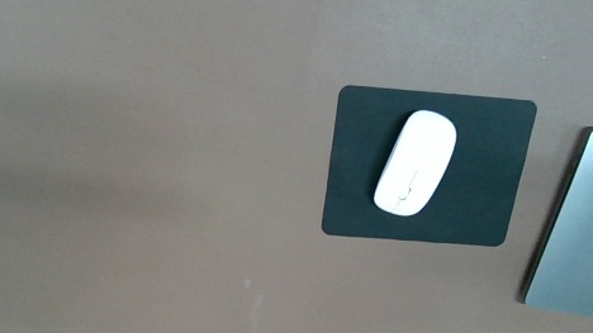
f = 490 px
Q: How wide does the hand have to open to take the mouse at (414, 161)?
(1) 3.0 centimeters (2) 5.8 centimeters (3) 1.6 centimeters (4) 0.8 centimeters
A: 2
